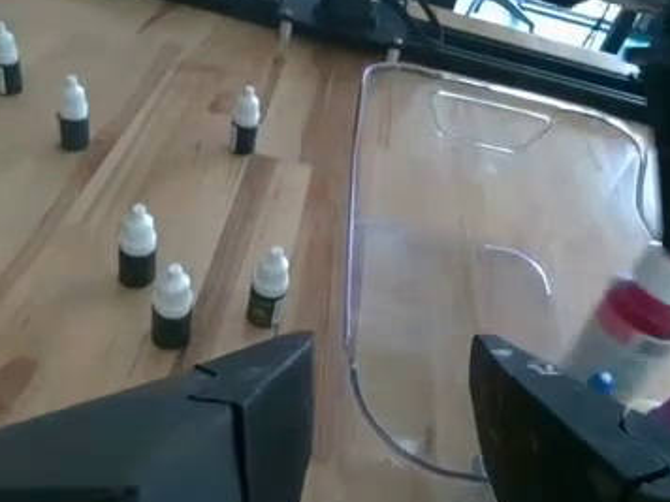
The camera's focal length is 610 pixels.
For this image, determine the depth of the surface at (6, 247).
Depth: 0.327 m.
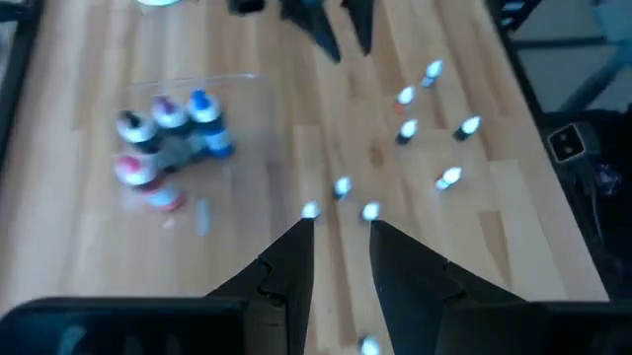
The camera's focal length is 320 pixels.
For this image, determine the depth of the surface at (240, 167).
Depth: 0.423 m.
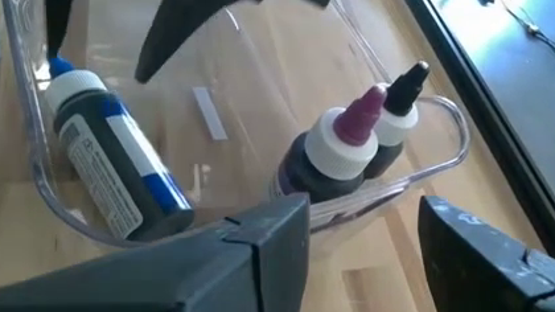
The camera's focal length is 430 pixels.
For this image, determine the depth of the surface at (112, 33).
Depth: 0.298 m.
